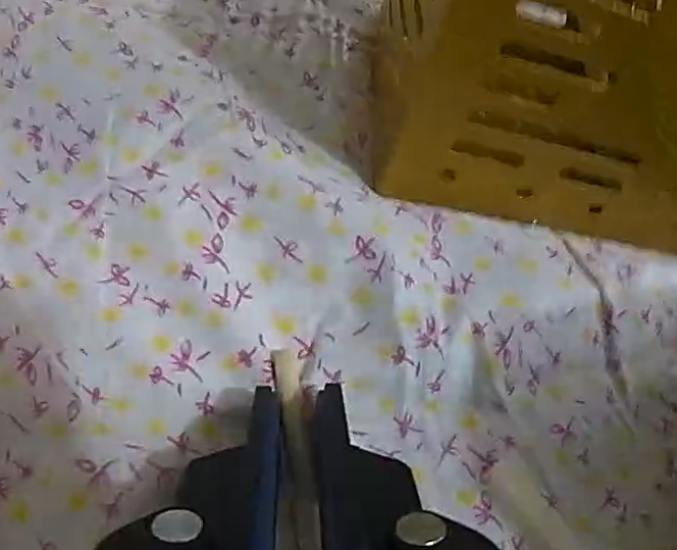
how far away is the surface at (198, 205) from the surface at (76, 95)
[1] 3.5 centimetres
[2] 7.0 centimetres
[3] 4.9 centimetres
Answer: 3
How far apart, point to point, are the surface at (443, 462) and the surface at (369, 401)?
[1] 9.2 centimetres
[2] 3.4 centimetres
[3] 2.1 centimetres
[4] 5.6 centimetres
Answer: 3
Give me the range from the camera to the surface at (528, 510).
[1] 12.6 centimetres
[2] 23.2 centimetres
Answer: 1
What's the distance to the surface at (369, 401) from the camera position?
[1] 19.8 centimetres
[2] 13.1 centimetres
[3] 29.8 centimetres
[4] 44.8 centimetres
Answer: 2
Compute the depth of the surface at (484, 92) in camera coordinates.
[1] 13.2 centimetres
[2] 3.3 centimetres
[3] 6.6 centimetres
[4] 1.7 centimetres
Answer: 1
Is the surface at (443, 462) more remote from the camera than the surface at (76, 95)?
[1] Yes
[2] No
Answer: 2
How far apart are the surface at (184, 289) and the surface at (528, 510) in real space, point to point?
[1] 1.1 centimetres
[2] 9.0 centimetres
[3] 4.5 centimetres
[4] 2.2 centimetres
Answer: 2
